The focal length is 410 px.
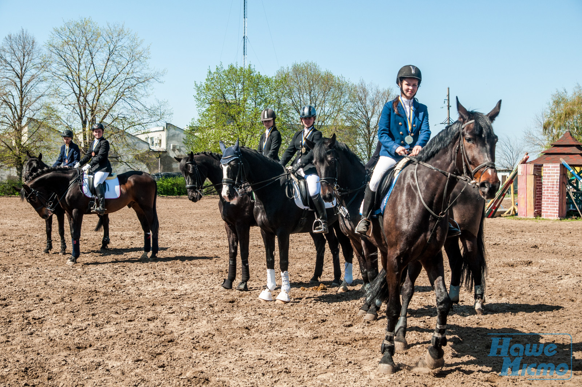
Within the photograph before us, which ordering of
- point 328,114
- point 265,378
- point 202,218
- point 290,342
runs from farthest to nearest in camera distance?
point 328,114, point 202,218, point 290,342, point 265,378

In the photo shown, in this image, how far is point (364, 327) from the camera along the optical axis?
538 centimetres

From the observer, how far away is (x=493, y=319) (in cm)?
553

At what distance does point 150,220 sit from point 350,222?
657cm

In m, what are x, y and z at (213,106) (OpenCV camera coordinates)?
(-7.02, -7.90, 37.69)

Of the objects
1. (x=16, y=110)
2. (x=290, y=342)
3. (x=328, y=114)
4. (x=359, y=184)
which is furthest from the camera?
(x=328, y=114)

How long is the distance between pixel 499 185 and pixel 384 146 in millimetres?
1830

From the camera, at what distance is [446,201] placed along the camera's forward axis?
397 cm

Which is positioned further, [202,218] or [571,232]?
[202,218]

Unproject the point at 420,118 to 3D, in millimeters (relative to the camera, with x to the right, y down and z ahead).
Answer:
(1564, -908, 5004)

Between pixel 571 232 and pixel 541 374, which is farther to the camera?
pixel 571 232

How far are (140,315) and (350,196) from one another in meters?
3.44

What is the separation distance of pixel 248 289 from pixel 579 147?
19685mm

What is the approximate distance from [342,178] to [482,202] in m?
2.00

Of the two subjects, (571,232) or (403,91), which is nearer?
(403,91)

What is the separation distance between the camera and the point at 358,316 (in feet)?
19.1

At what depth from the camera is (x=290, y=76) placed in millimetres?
44219

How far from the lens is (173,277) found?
8.33 metres

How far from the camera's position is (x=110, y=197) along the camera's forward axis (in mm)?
10422

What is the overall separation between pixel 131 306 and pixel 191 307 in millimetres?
931

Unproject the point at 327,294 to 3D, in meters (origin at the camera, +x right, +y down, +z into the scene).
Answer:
(0.63, 1.73, 7.12)

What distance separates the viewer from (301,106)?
4281 cm

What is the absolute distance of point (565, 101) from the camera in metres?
35.5
